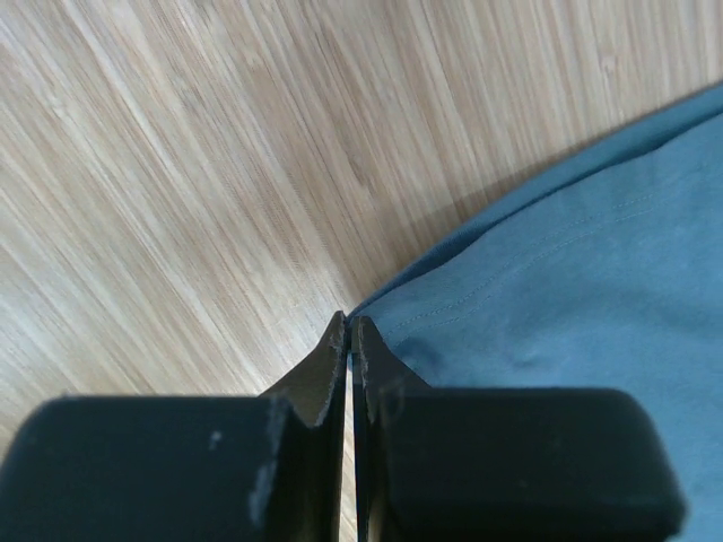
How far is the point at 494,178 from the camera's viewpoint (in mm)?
157

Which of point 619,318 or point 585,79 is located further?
point 619,318

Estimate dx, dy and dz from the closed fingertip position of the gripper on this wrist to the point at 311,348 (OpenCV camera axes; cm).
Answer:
(-1.8, 1.2, 3.1)

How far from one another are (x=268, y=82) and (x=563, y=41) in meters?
0.095

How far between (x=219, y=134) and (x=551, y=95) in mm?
111

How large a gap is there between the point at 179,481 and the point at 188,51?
140 millimetres

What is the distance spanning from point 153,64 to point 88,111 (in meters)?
0.026

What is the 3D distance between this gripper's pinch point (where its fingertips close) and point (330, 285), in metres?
0.026

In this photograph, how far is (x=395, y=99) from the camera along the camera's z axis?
0.144 meters

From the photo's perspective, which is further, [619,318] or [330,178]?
[619,318]

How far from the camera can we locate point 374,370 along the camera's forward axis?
9.7cm

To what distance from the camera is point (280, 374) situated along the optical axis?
18.5cm

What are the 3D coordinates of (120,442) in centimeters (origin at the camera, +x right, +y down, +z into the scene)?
(-1.7, 1.2, 3.2)

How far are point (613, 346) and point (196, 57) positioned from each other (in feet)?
0.619

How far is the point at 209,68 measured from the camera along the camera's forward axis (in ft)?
0.450

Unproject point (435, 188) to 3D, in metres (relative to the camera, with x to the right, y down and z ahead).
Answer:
(0.026, -0.030, 0.157)

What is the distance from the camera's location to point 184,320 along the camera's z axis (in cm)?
17.2

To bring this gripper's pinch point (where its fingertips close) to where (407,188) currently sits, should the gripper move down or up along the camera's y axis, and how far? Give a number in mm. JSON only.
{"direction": "up", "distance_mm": 48}

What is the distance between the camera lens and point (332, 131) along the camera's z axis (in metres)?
0.147

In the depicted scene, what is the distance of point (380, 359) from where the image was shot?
10.5 centimetres

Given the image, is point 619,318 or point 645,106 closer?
point 645,106

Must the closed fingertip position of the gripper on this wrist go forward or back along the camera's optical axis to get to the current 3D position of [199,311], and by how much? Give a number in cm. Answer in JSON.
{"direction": "forward", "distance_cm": 2.1}

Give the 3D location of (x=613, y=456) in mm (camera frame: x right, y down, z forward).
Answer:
(18, 13, 32)

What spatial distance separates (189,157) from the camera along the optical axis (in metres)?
0.148

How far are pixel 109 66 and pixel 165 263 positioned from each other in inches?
2.61
